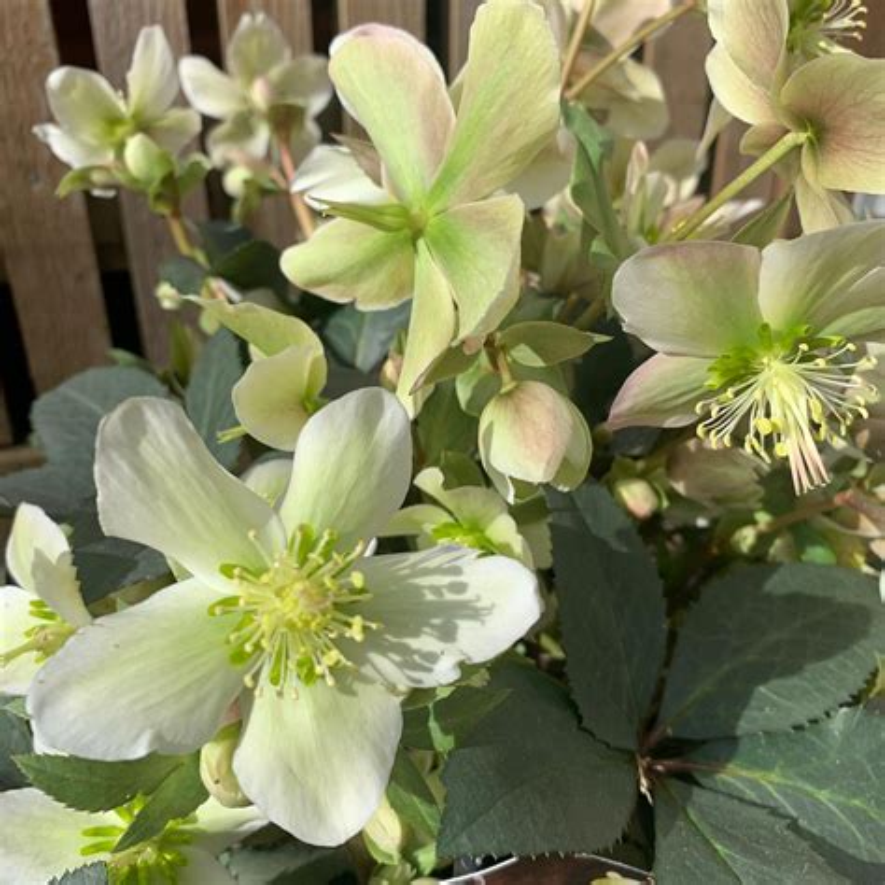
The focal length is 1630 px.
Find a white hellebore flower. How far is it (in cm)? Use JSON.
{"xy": [275, 613], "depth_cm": 24.4}
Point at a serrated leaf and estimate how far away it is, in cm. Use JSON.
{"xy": [607, 613], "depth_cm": 29.3}
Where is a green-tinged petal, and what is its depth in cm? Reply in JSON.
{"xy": [140, 680], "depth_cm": 23.0}
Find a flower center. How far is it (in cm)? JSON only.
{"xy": [786, 400], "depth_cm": 25.9}
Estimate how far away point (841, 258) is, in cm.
24.3
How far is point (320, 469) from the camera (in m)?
0.242
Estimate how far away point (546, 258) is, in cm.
33.4
